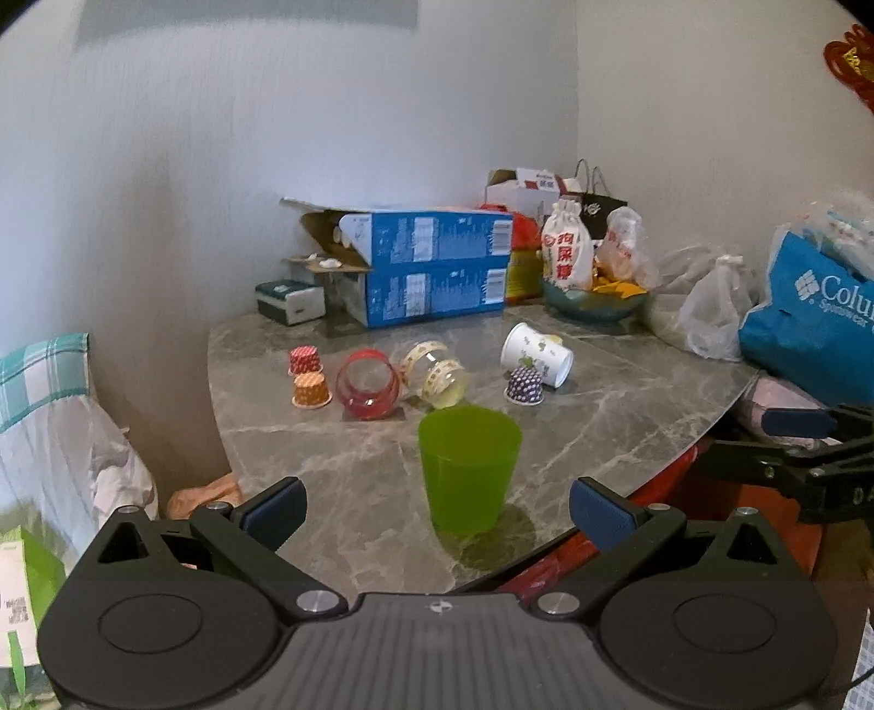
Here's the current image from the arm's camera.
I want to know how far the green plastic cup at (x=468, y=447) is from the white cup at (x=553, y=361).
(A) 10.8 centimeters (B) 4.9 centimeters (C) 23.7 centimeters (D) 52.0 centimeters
C
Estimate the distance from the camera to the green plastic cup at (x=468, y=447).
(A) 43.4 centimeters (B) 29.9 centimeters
B
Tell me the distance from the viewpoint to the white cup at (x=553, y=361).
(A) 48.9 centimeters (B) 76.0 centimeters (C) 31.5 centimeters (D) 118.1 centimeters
A
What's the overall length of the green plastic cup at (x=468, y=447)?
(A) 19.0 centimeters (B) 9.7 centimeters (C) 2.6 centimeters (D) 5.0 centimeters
B
